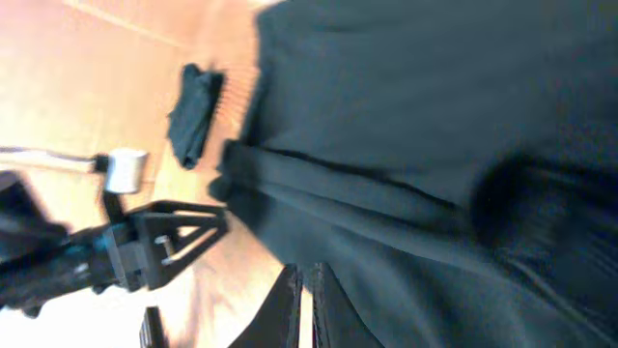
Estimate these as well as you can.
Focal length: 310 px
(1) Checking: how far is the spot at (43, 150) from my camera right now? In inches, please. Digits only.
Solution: 29.7
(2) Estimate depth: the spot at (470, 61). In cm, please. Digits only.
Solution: 17.8
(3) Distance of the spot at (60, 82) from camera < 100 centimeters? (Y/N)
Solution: Y.
